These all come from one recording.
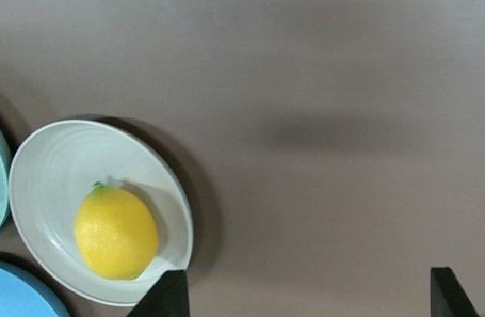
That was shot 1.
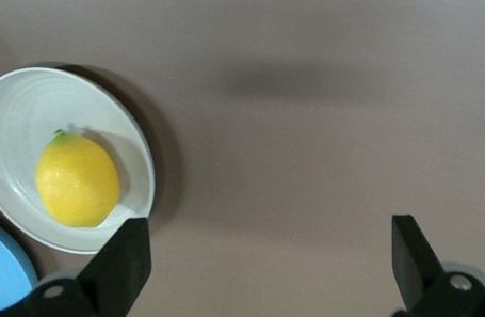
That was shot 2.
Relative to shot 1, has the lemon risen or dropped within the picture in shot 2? Risen
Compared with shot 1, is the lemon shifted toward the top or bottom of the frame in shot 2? Top
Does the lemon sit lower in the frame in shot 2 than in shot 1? No
